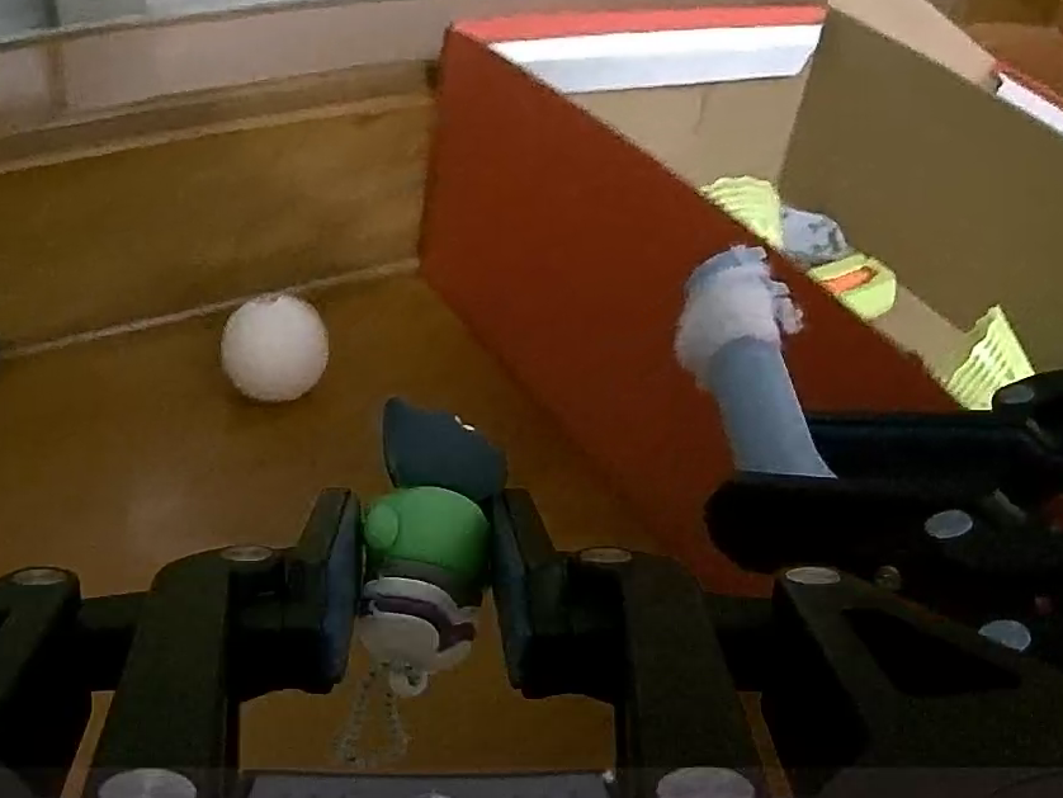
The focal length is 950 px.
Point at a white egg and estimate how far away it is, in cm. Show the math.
Position in the image: (272, 348)
Edges: (274, 294), (274, 401)
Size in the image = 401 − 294 = 107 px
Physical size ≈ 3.9 cm
Depth = focal length × physical size / size in the image = 950 × 3.9 / 107 = 34.6 cm
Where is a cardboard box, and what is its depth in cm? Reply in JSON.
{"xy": [568, 222], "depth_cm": 33.3}
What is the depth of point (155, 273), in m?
0.37
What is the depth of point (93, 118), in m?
0.34
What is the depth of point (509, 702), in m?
0.26
